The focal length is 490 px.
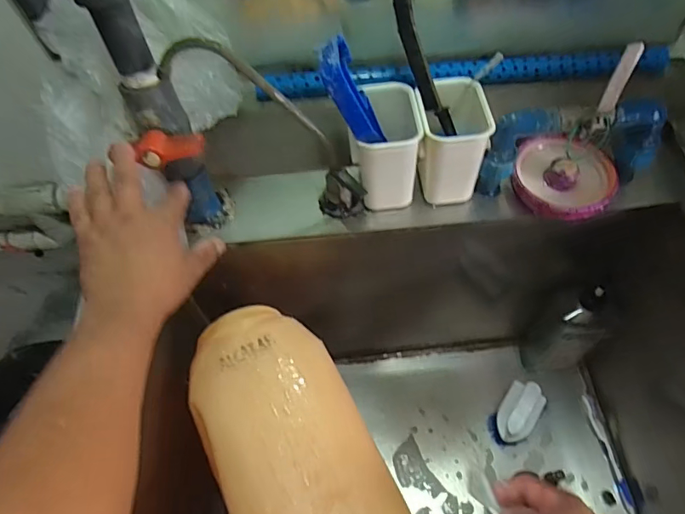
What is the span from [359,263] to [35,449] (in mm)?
642

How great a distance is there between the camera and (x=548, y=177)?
568 millimetres

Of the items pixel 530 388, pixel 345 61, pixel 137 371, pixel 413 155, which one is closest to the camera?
pixel 137 371

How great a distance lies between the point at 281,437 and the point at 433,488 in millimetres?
361

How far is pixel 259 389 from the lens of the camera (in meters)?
0.526

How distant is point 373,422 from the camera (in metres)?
0.803

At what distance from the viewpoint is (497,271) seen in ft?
2.821

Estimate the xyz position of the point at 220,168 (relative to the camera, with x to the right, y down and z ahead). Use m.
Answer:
(-0.149, -0.109, 0.617)

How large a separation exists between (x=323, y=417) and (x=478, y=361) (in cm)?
41.0

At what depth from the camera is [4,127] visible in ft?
2.171

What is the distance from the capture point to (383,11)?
54.5 centimetres

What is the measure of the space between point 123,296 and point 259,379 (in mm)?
198

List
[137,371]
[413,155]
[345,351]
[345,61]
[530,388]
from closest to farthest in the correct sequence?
[137,371] < [345,61] < [413,155] < [530,388] < [345,351]

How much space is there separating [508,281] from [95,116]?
0.668 meters

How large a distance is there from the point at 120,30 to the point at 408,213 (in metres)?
0.335

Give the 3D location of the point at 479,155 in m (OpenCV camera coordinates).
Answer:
(0.144, -0.107, 0.504)

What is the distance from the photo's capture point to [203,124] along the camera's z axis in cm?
56.2

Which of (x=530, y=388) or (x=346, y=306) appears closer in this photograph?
(x=530, y=388)

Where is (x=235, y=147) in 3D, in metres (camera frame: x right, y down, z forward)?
(-0.129, -0.133, 0.604)

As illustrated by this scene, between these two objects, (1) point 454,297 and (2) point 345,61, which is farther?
(1) point 454,297

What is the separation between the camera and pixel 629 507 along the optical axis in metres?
0.697

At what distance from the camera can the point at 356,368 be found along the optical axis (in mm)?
850

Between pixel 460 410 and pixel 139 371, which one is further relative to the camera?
pixel 460 410
